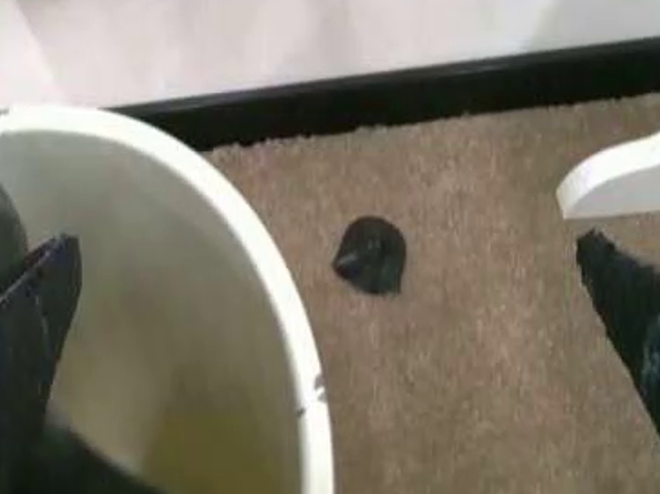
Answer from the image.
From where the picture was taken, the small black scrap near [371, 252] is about 54.7 cm away.
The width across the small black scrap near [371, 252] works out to 6.2 cm.
